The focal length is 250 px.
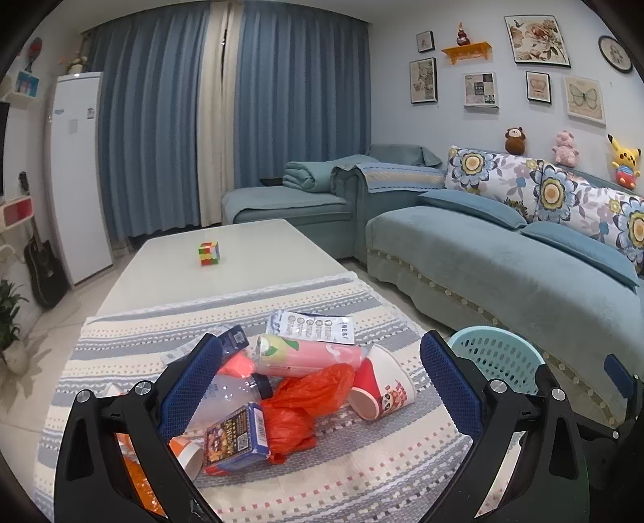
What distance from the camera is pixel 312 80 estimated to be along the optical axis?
6.490 feet

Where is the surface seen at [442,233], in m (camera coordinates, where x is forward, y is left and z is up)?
(0.933, -0.496, 0.133)

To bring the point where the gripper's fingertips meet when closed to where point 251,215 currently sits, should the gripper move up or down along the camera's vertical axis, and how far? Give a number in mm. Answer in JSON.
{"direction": "up", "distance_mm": 292}

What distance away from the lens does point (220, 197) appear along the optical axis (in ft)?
6.719

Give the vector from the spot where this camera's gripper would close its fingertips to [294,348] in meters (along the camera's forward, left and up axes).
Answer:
(0.137, 0.031, -0.058)

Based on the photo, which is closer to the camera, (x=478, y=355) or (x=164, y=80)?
(x=478, y=355)

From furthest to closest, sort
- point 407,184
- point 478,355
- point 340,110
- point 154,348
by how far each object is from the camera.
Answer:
point 340,110 > point 407,184 > point 478,355 > point 154,348

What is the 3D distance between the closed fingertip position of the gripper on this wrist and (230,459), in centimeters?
16.2

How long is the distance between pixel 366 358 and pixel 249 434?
168 mm

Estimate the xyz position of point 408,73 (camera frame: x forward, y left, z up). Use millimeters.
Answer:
(1712, -809, 1812)

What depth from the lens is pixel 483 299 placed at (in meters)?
0.763

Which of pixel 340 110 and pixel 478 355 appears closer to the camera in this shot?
pixel 478 355

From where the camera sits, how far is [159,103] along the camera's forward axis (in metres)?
1.427

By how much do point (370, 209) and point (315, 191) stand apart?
44.5cm

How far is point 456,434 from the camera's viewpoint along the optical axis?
0.217 metres

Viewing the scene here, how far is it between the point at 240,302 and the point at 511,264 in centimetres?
83.4

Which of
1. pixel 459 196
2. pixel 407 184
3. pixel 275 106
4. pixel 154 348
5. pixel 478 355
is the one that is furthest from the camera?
pixel 275 106

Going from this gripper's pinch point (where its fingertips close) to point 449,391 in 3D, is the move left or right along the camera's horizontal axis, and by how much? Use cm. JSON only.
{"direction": "right", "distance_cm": 4.8}

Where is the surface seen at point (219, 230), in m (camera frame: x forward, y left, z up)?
(1.033, 0.459, 0.158)

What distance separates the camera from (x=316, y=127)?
2.180 metres

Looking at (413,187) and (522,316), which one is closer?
(522,316)

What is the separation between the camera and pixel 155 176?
5.550ft

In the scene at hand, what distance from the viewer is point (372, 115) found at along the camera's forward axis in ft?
7.746

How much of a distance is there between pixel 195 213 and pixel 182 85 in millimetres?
1207

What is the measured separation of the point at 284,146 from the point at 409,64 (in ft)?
4.888

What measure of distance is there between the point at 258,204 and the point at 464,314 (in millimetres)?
1142

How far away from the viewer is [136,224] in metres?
1.743
